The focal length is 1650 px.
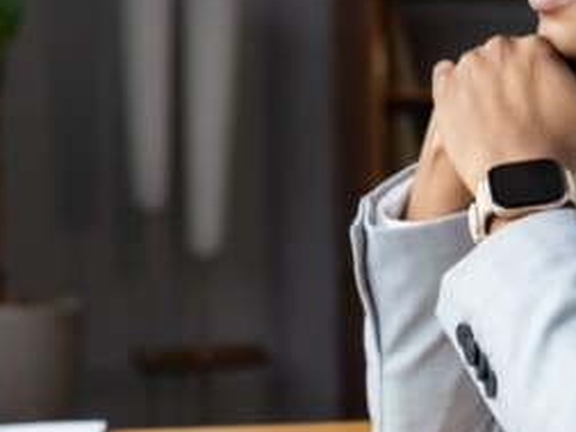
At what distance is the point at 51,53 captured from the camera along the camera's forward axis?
436 centimetres

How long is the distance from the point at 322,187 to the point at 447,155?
135 inches

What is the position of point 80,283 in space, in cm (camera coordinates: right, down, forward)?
(-56, 18, 442)

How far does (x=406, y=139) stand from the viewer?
14.0 ft

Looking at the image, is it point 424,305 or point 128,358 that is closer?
point 424,305

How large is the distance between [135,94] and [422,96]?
0.74m

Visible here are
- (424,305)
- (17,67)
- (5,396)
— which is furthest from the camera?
(17,67)

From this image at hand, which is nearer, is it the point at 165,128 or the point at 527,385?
the point at 527,385

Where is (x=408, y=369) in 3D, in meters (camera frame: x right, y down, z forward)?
(0.09, 0.12, 1.26)

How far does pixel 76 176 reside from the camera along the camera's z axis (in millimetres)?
4397

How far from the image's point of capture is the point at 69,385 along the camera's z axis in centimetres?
360

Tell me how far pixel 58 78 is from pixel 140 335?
2.39 ft

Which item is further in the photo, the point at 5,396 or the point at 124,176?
the point at 124,176

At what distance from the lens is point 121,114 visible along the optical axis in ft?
14.4

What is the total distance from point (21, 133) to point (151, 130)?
1.69 ft

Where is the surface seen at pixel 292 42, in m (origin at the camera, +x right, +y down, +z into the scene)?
(0.01, -0.48, 4.54)

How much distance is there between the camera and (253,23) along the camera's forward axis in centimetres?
452

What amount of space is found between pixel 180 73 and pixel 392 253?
327cm

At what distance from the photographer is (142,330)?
176 inches

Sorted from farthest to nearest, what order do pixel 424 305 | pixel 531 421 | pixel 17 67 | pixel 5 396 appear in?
pixel 17 67, pixel 5 396, pixel 424 305, pixel 531 421

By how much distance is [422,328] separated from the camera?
1234mm

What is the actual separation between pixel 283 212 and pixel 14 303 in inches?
45.8

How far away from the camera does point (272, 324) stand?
4.57 meters
